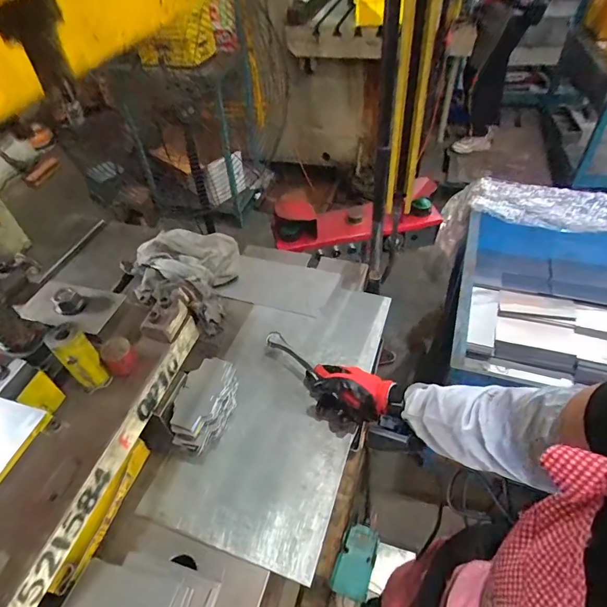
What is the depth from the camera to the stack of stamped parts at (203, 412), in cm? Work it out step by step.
Edge pixels: (226, 361), (182, 448)
True span across the line of sight ≈ 15.2 cm
Span in the image = √((226 - 182)² + (448 - 361)²) = 97 px
Focal length ≈ 410 px
Depth = focal length × true span / span in the image = 410 × 15.2 / 97 = 64.2 cm
